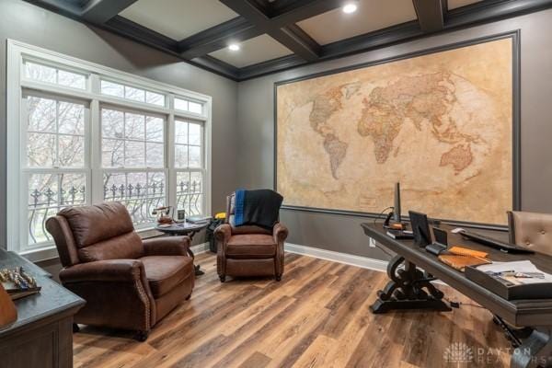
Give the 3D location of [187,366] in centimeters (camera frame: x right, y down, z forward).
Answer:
(-59, 121, 179)

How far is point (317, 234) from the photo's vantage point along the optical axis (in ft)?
13.0

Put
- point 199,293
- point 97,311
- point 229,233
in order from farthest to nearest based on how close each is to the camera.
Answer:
point 229,233
point 199,293
point 97,311

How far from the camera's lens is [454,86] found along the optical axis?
297 cm

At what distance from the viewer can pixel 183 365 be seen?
180 cm

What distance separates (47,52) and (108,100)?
63 cm

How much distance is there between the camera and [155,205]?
143 inches

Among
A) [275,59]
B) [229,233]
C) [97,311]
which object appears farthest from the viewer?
[275,59]

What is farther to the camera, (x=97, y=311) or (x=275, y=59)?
(x=275, y=59)

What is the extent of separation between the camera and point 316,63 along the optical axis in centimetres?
390

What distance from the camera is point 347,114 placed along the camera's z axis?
3645mm

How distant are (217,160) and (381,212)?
2.61 meters

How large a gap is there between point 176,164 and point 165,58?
4.65 ft

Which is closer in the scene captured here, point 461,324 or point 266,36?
point 461,324

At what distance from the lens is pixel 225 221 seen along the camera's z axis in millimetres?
3773

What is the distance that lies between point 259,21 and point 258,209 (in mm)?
2201

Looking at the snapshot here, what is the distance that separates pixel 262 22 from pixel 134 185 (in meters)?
2.43

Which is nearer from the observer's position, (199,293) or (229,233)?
(199,293)

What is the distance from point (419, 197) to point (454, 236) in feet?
3.92

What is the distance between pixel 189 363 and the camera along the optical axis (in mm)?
1818

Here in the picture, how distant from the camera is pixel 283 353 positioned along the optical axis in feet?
6.31

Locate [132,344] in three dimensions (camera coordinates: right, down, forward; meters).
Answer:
(-1.07, 1.19, 2.02)

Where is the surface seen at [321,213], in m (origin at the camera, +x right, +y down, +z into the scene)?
(0.66, 0.43, 3.93)
